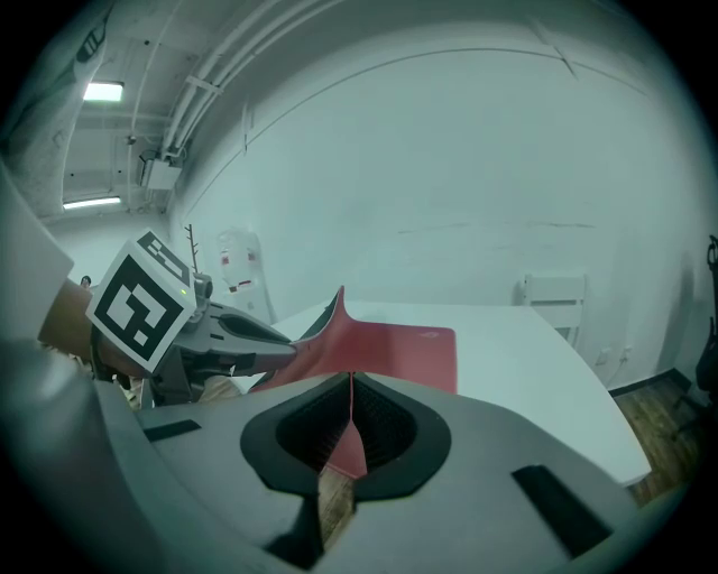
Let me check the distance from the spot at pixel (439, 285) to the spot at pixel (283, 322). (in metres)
Just about 0.706 metres.

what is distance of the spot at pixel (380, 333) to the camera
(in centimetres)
Around 46.7 centimetres.

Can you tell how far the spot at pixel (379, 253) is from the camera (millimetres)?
The camera is 855 millimetres from the spot at pixel (379, 253).

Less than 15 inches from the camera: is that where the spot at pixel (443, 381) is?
Yes

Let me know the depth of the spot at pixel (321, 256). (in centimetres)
Its depth is about 101.4 centimetres.

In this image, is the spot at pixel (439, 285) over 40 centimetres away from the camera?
Yes

